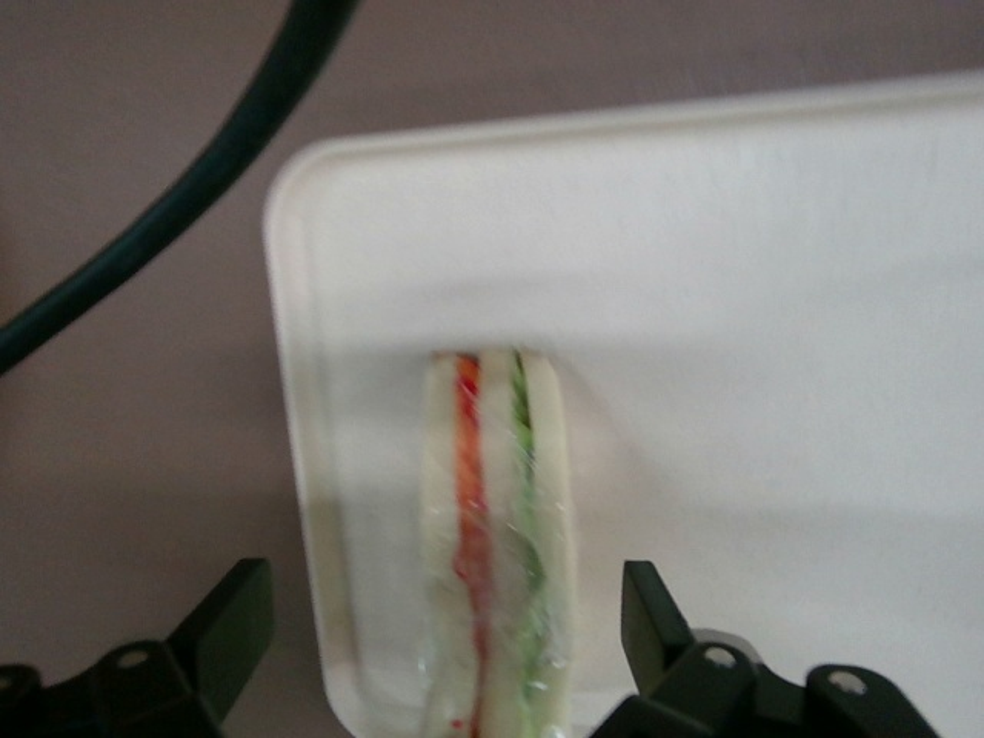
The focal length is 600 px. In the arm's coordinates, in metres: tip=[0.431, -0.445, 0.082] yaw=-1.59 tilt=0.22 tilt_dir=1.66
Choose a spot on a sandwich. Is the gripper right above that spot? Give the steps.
Sandwich: at (497, 538)
Where the gripper would land: (471, 533)
Error right in the picture ≈ 0.008 m
Error up in the picture ≈ -0.002 m
Picture right, in the arm's axes = (cos(yaw), sin(yaw)) = (cos(-1.59), sin(-1.59)) = (-0.019, -1.000)
Picture up, in the arm's axes = (-sin(yaw), cos(yaw)) = (1.000, -0.019)
Move = error right · picture right + error up · picture up = 0.008 · (-0.019, -1.000) + (-0.002) · (1.000, -0.019) = (-0.002, -0.008) m
Goal = tip + move = (0.431, -0.445) + (-0.002, -0.008) = (0.429, -0.453) m
Distance to move = √((-0.002)² + (-0.008)²) = 0.008 m
Lined up (within 0.02 m)? 0.008 < 0.02, so yes
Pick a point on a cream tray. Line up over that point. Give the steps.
Cream tray: at (769, 309)
Where the gripper would land: (471, 533)
Error right in the picture ≈ 0.094 m
Error up in the picture ≈ 0.065 m
Picture right, in the arm's axes = (cos(yaw), sin(yaw)) = (cos(-1.59), sin(-1.59)) = (-0.019, -1.000)
Picture up, in the arm's axes = (-sin(yaw), cos(yaw)) = (1.000, -0.019)
Move = error right · picture right + error up · picture up = 0.094 · (-0.019, -1.000) + 0.065 · (1.000, -0.019) = (0.063, -0.095) m
Goal = tip + move = (0.431, -0.445) + (0.063, -0.095) = (0.494, -0.540) m
Distance to move = √(0.063² + (-0.095)²) = 0.114 m
Lined up already (within 0.02 m)? 0.114 ≥ 0.02, so no
